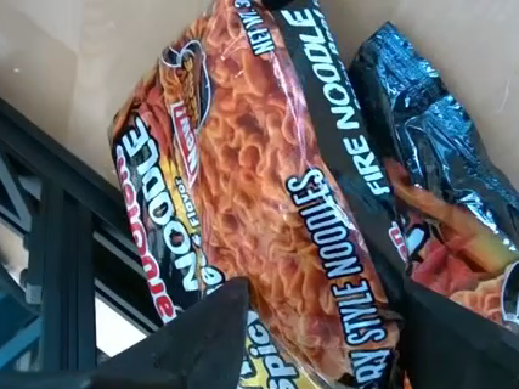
left or right the black frame rail located at <48, 243>: Left
the black frame rail located at <48, 243> depth: 17.6 centimeters
